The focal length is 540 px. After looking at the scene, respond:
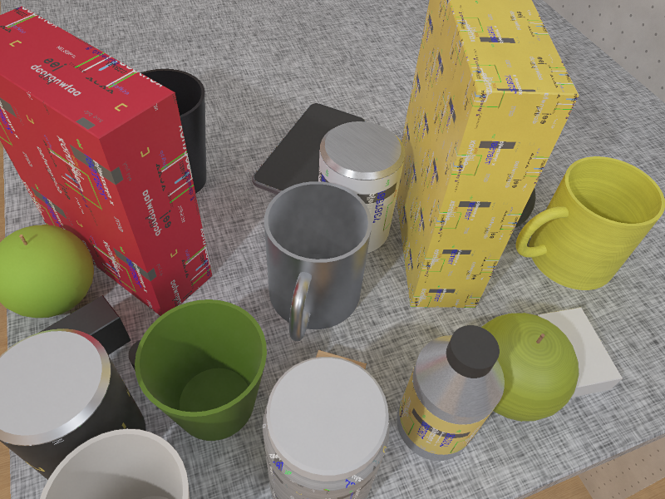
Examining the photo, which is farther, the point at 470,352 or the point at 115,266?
the point at 115,266

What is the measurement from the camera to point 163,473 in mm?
352

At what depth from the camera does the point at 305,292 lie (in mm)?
402

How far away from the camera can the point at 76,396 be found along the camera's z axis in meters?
0.316

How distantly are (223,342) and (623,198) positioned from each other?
1.287 feet

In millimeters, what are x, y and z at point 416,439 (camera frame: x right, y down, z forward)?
(62, 139, 398)

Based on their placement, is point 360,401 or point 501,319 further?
point 501,319

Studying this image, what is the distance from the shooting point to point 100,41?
0.737 m

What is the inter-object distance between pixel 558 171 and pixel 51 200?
52.6 cm

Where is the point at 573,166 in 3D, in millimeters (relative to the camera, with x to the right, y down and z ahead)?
(217, -75, 489)

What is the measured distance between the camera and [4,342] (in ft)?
4.033

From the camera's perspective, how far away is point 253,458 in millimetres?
407

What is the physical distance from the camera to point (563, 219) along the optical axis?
1.582 feet

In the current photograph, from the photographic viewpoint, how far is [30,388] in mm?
318

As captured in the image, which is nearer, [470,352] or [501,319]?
[470,352]

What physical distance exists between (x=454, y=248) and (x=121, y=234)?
0.833 feet

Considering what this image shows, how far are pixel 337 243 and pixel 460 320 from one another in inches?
5.24
